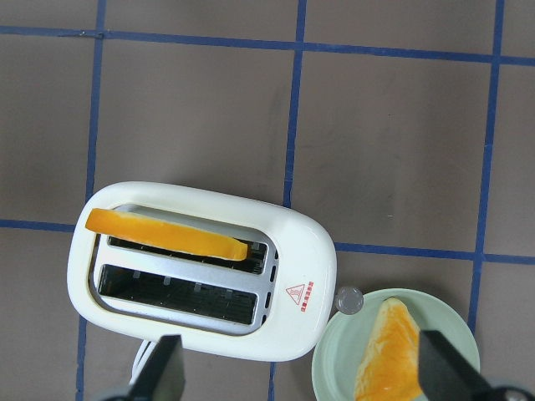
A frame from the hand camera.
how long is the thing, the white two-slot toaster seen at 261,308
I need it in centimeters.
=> I'd put the white two-slot toaster seen at 261,308 at 21.6 centimeters.
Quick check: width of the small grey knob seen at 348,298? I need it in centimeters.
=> The small grey knob seen at 348,298: about 2.4 centimeters.
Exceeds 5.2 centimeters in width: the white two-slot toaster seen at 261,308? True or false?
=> True
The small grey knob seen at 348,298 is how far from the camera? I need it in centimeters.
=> 32.6 centimeters or so.
